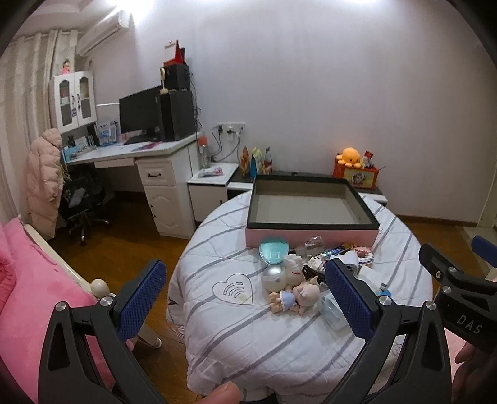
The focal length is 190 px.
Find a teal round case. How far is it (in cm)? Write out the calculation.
Location: (273, 252)
Edges: (259, 251), (288, 251)
Span in pixels = 288 − 259 = 29 px
True span ≈ 5.2 cm
Distance = focal length × true span ÷ span in pixels = 190 × 5.2 ÷ 29 = 34.1 cm
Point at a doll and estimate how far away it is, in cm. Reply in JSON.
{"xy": [295, 296], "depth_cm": 25.3}
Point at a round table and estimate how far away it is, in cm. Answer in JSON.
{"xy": [235, 335], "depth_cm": 22.3}
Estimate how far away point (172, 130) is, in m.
1.233
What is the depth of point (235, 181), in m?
1.411
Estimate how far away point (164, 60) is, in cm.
103.7
